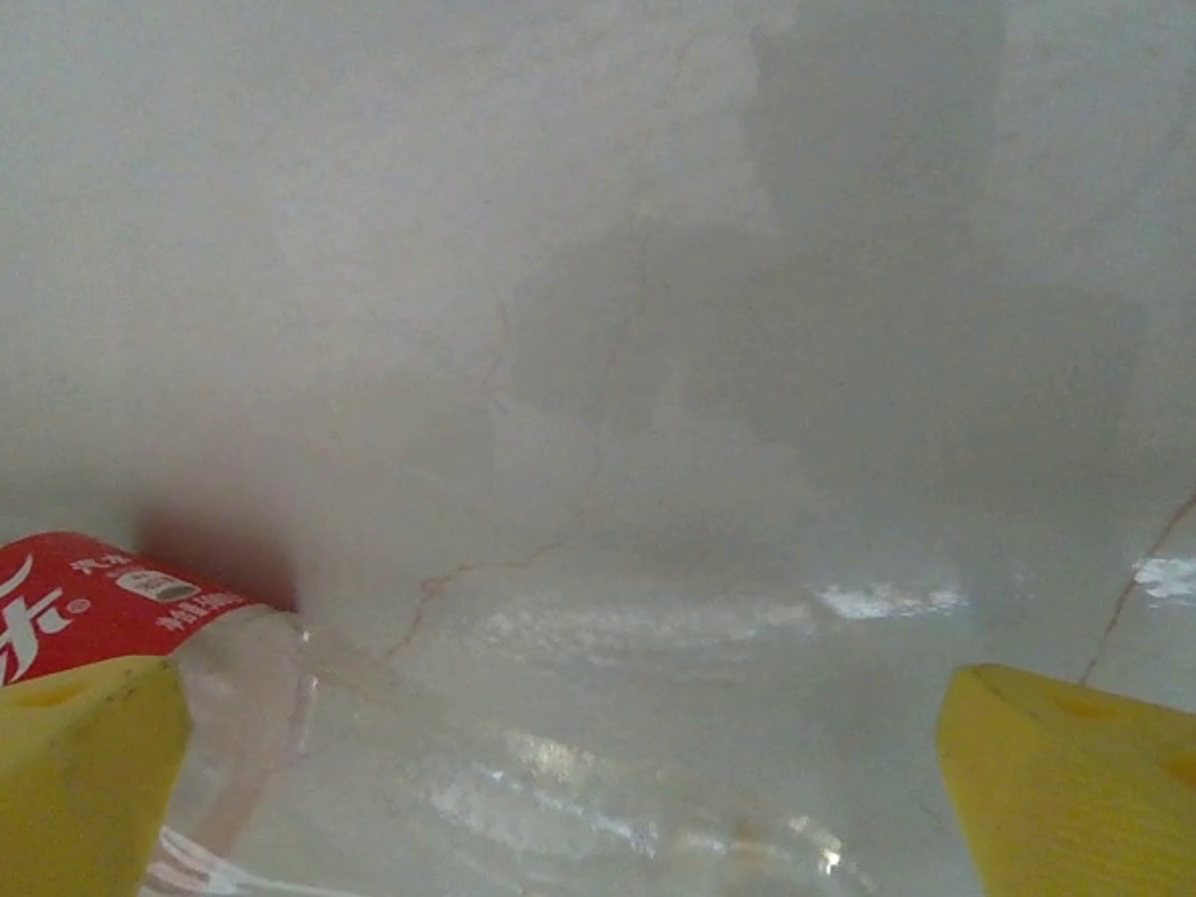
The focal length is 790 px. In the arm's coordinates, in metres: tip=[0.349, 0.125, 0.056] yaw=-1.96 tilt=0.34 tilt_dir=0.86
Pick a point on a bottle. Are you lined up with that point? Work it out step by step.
Bottle: pixel (334, 781)
Going straight down, the gripper lands at: (642, 535)
Gap right in the picture ~ -0.068 m
Gap up in the picture ~ -0.077 m
Picture right, in the arm's axes = (cos(yaw), sin(yaw)) = (cos(-1.96), sin(-1.96)) = (-0.379, -0.925)
Picture up, in the arm's axes = (-sin(yaw), cos(yaw)) = (0.925, -0.379)
Move = gap right * picture right + gap up * picture up = -0.068 * (-0.379, -0.925) + (-0.077) * (0.925, -0.379) = (-0.045, 0.092) m
Target = tip + move = (0.349, 0.125) + (-0.045, 0.092) = (0.304, 0.217) m
Length of the move = sqrt((-0.045)**2 + 0.092**2) = 0.102 m
Lined up (within 0.02 m)? 0.102 >= 0.02, so no
